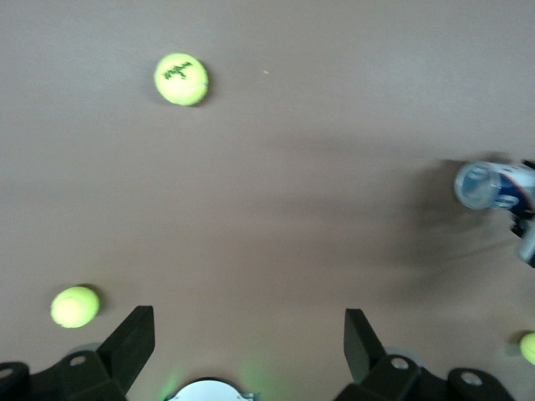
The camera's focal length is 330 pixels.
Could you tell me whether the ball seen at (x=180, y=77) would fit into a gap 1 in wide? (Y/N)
N

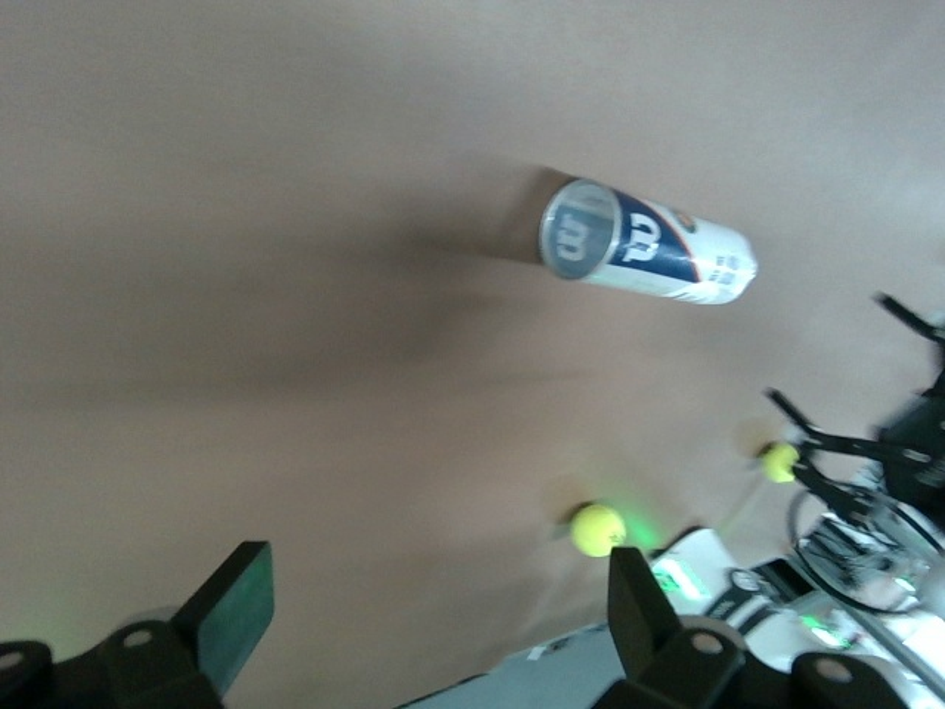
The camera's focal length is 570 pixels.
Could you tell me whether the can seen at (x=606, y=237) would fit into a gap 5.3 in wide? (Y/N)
Y

